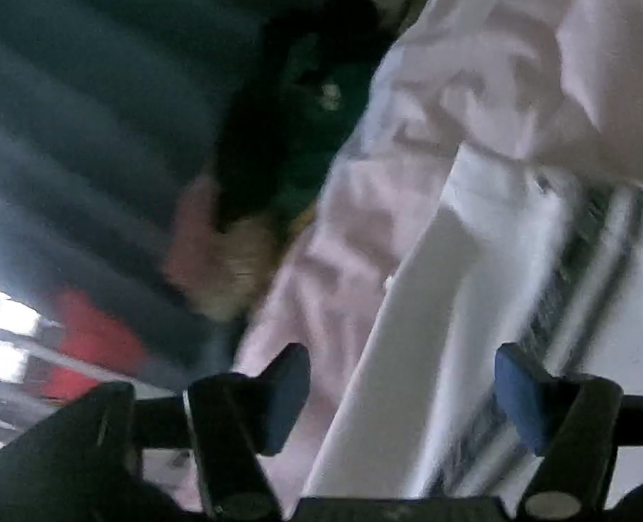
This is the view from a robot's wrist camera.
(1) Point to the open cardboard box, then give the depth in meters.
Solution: Open cardboard box not visible
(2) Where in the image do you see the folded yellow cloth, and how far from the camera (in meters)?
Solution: No folded yellow cloth in view
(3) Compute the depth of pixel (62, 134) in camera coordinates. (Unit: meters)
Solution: 1.127 m
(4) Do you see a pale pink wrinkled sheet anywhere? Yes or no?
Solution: Yes
